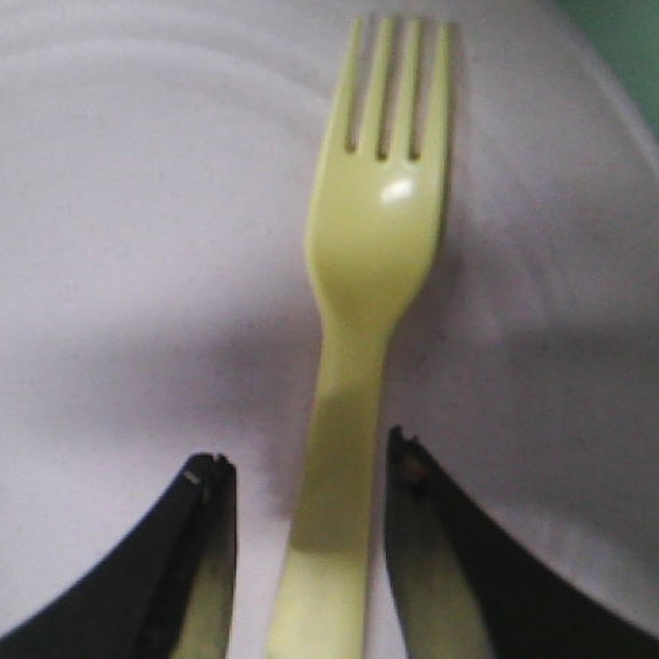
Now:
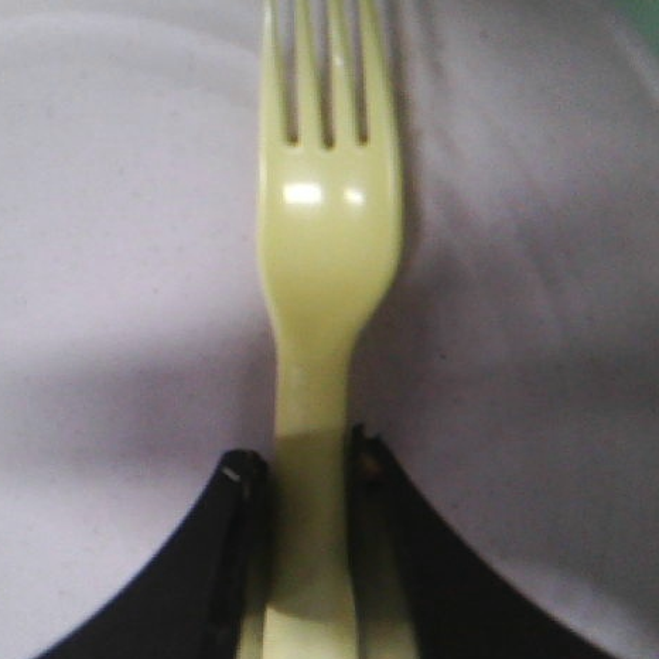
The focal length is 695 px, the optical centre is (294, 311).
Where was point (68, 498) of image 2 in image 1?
[107, 465]
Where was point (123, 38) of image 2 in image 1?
[168, 62]
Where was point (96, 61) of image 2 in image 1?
[145, 81]
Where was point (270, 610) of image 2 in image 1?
[289, 545]
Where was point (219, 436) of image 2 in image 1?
[243, 409]
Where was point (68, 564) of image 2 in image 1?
[105, 526]
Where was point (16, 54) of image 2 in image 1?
[75, 74]
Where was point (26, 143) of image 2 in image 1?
[81, 150]
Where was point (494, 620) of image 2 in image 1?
on the gripper
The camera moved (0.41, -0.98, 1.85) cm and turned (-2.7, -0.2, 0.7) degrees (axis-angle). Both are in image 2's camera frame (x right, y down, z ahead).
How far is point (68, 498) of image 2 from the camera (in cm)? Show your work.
Same point in image 1: (107, 465)
Lens distortion: small
Without the rotation = (107, 465) rotated by (2.7, 0.2, -0.7) degrees = (113, 433)
Parallax in y = 433 - 498 = -65 px
Pixels from centre = 433 - 311 = 122 px
Depth = (focal length * move down - pixels from centre * move ahead) / parallax = (695 * (-0.98) - 122 * 1.85) / (-65) = (-681.1 - 225.7) / (-65) = -906.8 / (-65) = 14.0 cm
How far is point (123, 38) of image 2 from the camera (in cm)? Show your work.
Same point in image 1: (168, 62)
Lens distortion: small
Without the rotation = (168, 62) rotated by (2.7, 0.2, -0.7) degrees = (165, 26)
Parallax in x = 165 - 123 = 42 px
Pixels from centre = 165 - 294 = -129 px
Depth = (focal length * move right - pixels from centre * move ahead) / parallax = (695 * 0.41 - (-129) * 1.85) / 42 = (284.95 - (-238.65)) / 42 = 523.6 / 42 = 12.5 cm
